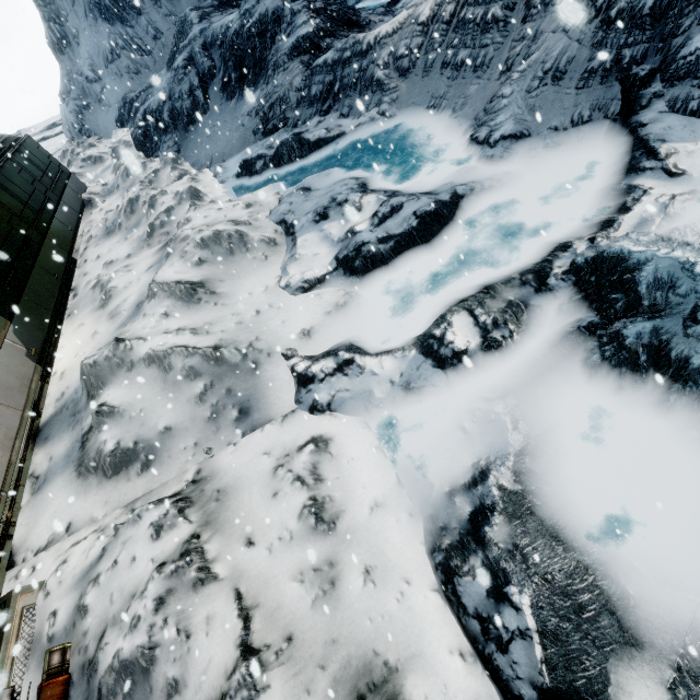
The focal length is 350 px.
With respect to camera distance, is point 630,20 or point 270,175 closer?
point 630,20

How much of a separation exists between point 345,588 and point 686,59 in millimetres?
8806

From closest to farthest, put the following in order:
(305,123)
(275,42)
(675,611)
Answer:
1. (675,611)
2. (305,123)
3. (275,42)

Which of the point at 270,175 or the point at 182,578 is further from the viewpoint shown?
the point at 270,175

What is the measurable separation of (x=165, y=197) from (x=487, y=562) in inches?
522

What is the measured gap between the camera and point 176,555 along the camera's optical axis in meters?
3.95

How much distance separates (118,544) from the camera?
435cm

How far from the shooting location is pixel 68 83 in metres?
27.6

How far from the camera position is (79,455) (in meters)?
6.01

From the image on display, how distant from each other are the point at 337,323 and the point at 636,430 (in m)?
4.44

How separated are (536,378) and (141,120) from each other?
70.0ft

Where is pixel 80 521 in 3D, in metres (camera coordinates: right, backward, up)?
(-4.19, -5.43, -2.66)

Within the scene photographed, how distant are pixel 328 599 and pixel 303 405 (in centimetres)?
264

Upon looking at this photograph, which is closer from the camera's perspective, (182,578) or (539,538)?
(539,538)

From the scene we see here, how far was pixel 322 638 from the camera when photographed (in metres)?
3.41

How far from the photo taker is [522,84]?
23.2 feet

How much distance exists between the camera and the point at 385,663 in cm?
323

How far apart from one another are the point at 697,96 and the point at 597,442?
5.56 meters

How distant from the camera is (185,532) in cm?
426

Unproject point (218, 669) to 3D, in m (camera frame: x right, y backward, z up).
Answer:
(-1.22, -3.25, -2.97)

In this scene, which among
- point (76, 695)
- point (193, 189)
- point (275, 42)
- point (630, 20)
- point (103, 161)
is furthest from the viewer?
point (103, 161)

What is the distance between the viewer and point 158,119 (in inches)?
663

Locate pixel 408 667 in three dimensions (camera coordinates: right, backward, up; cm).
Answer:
(54, -322, -293)
